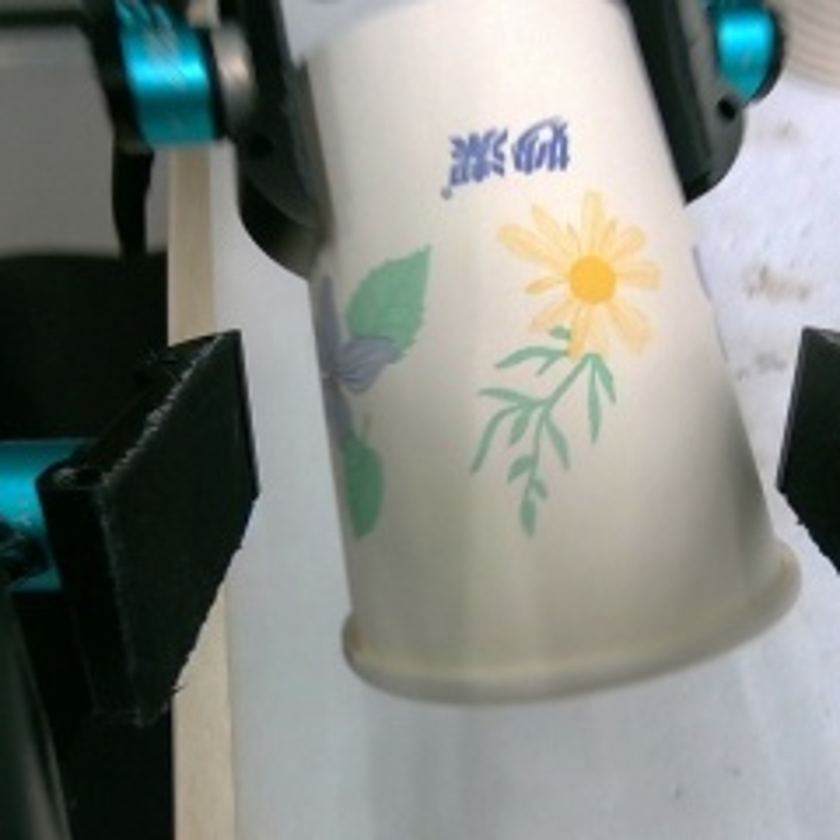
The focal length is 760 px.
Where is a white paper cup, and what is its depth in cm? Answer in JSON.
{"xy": [568, 561], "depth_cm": 9.7}
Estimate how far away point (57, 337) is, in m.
0.336
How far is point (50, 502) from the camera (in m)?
0.071
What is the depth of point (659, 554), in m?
0.098
